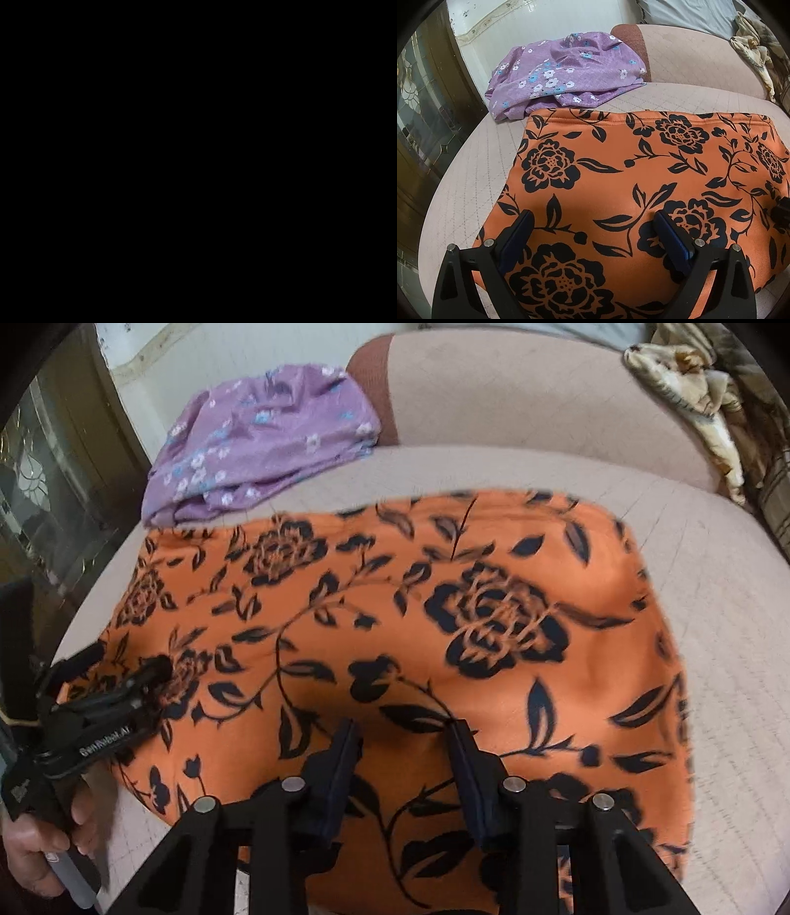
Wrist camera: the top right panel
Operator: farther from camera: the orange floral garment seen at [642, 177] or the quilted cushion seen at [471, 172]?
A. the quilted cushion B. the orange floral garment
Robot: A
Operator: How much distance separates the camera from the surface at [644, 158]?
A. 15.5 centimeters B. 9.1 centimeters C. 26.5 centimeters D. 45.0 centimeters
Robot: A
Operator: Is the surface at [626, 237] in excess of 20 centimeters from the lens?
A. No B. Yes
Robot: A
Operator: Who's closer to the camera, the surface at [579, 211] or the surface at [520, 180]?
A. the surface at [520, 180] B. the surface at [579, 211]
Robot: B
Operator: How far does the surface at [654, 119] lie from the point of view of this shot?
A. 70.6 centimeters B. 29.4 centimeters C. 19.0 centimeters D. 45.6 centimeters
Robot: C
